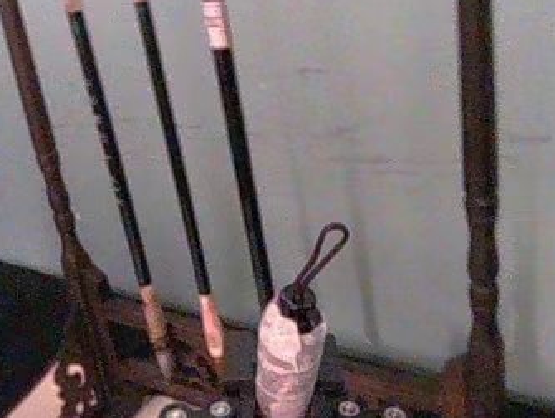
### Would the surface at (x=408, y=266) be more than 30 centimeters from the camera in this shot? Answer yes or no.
Yes

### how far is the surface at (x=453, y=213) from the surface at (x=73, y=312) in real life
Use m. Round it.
0.24 meters

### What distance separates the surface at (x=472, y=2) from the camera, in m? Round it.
0.22 meters

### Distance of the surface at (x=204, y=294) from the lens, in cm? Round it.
34 centimeters

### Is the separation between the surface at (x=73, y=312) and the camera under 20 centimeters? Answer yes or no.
No

